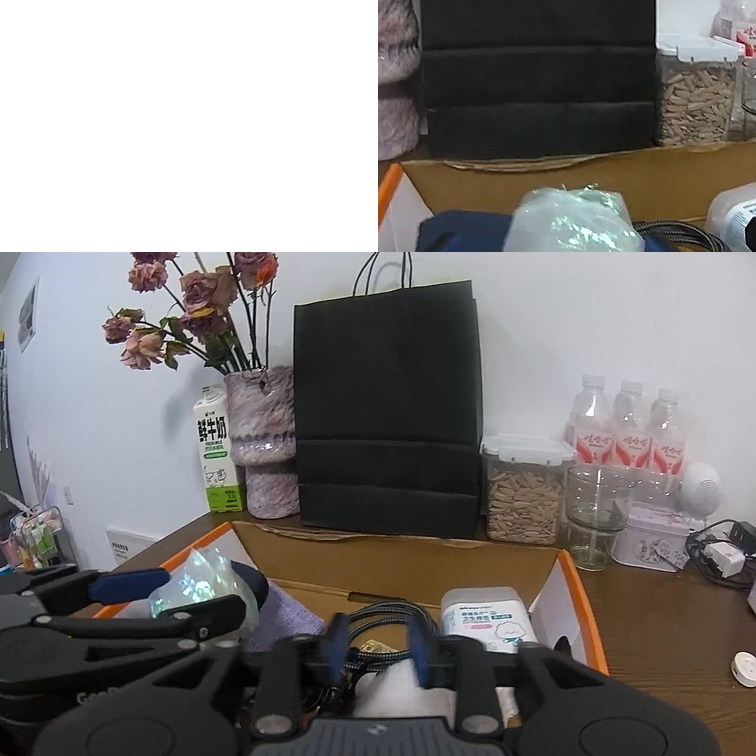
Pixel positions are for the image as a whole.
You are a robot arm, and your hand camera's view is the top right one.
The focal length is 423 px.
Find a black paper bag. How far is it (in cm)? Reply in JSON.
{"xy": [539, 12], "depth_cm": 43.1}
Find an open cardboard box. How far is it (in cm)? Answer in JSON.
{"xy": [601, 173], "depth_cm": 31.7}
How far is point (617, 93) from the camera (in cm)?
45.8
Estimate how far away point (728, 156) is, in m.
0.32
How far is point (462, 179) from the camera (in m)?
0.31
